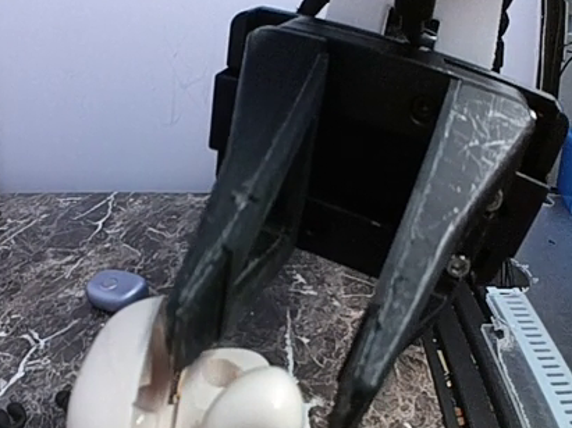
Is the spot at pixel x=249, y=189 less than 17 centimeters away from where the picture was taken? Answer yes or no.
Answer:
Yes
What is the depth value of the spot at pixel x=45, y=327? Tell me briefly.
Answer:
Close to 38.9 centimeters.
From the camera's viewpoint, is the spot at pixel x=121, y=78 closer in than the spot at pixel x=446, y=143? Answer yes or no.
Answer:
No
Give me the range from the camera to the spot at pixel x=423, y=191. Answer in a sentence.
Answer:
The depth is 8.4 centimeters.
